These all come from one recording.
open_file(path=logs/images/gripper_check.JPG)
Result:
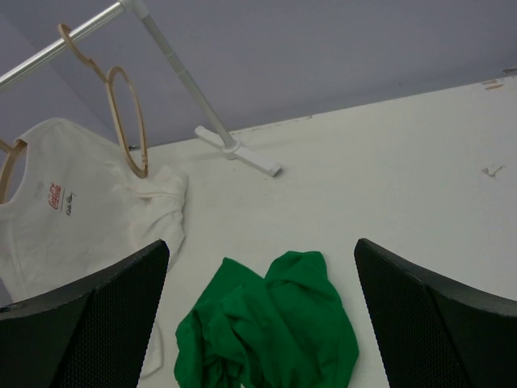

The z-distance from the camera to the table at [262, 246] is 63.1 cm.
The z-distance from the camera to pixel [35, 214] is 55.6 cm.
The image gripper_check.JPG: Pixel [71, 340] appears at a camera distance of 7.6 cm.
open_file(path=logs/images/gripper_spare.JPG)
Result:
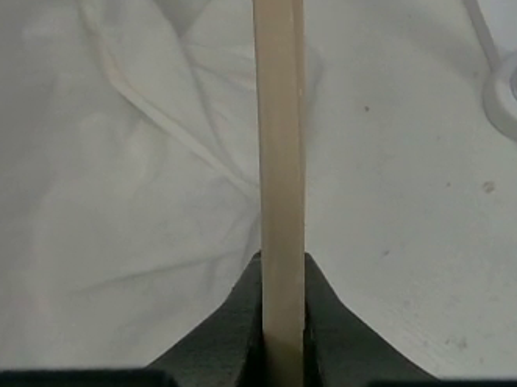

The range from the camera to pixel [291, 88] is 9.7 cm.
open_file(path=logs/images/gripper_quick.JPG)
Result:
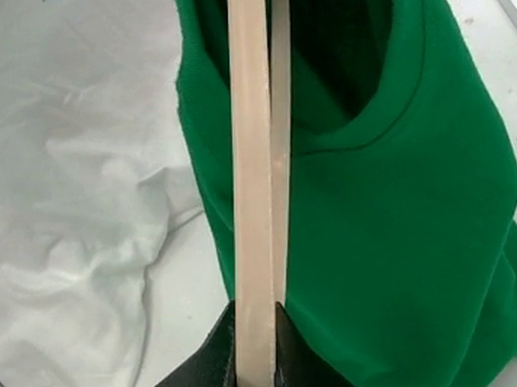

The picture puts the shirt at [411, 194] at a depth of 21.5 cm.
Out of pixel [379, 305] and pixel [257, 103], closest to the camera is pixel [257, 103].
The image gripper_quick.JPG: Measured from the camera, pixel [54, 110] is 48.8 cm away.
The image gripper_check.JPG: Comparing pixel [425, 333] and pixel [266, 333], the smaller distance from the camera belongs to pixel [425, 333].
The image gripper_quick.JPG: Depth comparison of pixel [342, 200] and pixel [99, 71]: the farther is pixel [99, 71].
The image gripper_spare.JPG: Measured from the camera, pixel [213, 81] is 39.0 cm away.
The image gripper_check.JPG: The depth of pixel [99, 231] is 67.7 cm.
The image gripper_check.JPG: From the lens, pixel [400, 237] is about 53.4 cm away.
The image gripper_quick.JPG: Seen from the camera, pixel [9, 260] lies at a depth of 46.8 cm.
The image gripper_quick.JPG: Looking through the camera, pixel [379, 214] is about 21.7 cm away.
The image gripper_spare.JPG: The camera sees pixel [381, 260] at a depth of 40.4 cm.
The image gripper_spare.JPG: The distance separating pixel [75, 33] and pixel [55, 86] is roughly 3.4 cm.
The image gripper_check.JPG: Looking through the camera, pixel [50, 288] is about 51.2 cm away.
